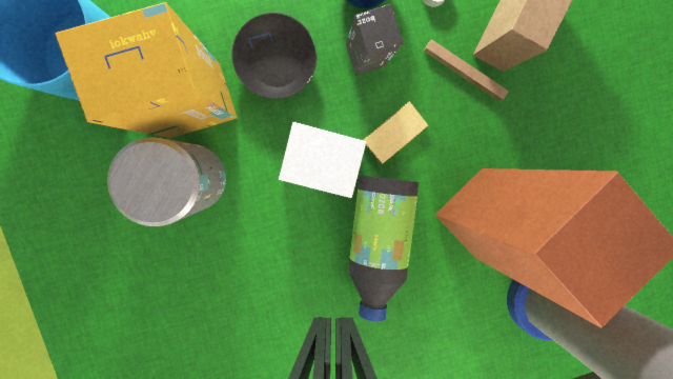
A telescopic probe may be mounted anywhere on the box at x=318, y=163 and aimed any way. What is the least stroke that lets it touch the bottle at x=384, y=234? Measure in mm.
6 millimeters
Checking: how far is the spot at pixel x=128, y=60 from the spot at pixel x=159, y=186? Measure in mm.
100 millimeters
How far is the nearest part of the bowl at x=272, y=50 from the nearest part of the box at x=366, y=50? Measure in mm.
36 millimeters
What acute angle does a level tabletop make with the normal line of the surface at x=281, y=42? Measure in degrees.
89 deg
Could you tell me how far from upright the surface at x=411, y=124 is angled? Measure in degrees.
90 deg
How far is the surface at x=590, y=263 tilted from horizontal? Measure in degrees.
0 deg
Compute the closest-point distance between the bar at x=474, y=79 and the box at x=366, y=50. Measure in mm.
48 millimeters
